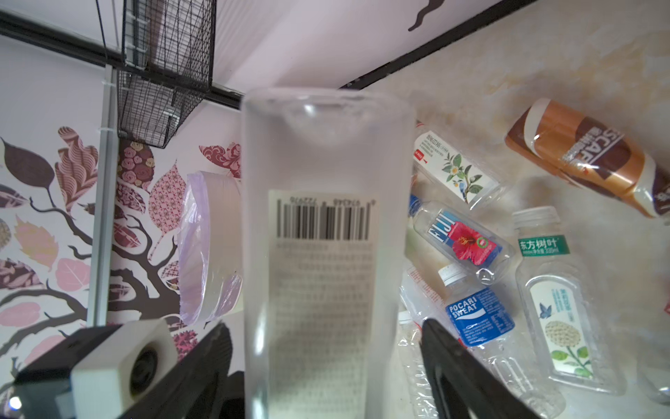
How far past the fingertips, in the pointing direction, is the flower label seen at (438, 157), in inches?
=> About 10.1 inches.
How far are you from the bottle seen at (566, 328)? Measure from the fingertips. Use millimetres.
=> 274 millimetres, roughly.
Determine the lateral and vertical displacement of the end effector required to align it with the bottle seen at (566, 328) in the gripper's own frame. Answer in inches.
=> The gripper should go 9.2 inches right and 4.6 inches down.
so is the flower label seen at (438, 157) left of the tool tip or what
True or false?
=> False.
